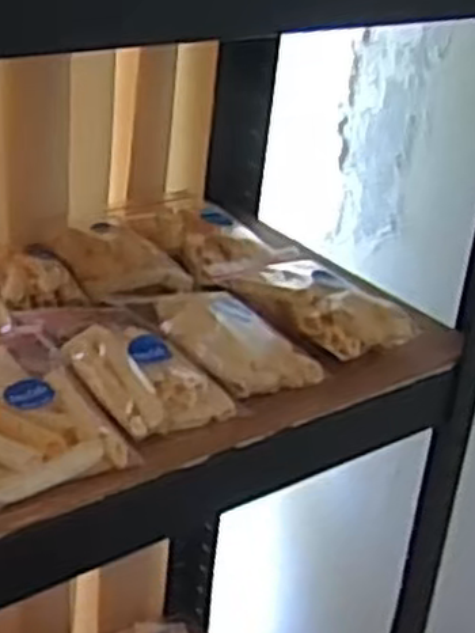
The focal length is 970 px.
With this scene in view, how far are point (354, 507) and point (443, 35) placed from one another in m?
0.512

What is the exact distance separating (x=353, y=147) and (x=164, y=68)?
225 millimetres

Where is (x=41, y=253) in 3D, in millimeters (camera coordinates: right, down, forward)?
(-151, -48, 736)

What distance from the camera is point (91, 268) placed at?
726mm

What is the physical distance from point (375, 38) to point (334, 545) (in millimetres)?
568

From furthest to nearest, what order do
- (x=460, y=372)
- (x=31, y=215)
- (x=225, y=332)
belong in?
(x=31, y=215)
(x=460, y=372)
(x=225, y=332)

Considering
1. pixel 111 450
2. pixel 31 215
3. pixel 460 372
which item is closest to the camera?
pixel 111 450

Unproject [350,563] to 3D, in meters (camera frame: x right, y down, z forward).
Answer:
(0.123, 0.269, 1.118)

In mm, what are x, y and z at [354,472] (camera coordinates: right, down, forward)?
(124, 164, 1072)

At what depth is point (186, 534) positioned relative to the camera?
1.107 m

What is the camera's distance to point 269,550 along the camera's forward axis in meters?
1.271

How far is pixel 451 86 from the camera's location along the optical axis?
2.734ft

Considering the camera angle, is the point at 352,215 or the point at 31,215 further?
the point at 352,215

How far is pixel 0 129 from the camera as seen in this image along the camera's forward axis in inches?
31.50

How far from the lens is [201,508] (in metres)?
1.093

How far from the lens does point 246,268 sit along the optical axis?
76.0 centimetres

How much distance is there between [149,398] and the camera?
22.50 inches

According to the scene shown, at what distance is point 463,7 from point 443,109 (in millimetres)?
294

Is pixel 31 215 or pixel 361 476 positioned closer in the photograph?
pixel 31 215

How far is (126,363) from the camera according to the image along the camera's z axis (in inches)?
23.31

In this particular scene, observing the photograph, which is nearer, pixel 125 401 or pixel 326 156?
pixel 125 401

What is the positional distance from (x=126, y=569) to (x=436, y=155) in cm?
57.5

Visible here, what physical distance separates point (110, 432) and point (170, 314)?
0.135m
